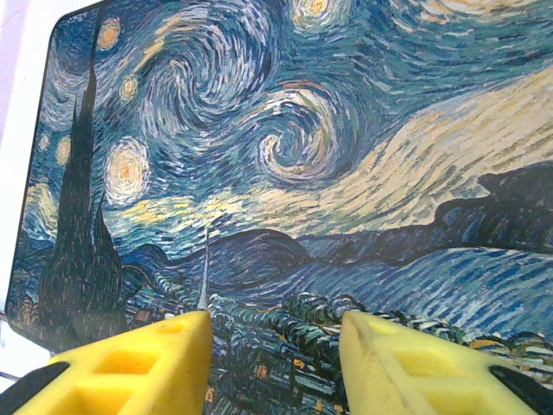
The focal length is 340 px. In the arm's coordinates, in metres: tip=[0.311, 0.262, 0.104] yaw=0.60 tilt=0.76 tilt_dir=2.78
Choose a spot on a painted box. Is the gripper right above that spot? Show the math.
Painted box: at (286, 172)
Where the gripper would land: (292, 324)
Offset right in the image ≈ -0.002 m
Offset up in the image ≈ 0.046 m
Image right, in the arm's axes = (cos(yaw), sin(yaw)) = (cos(0.60), sin(0.60)) = (0.825, 0.565)
Image up, in the arm's axes = (-sin(yaw), cos(yaw)) = (-0.565, 0.825)
Move = offset right · image right + offset up · image up = -0.002 · (0.825, 0.565) + 0.046 · (-0.565, 0.825) = (-0.028, 0.037) m
Goal = tip + move = (0.311, 0.262) + (-0.028, 0.037) = (0.283, 0.299) m
Length of the move = √((-0.028)² + 0.037²) = 0.046 m
Lined up (within 0.02 m)? 0.046 ≥ 0.02, so no
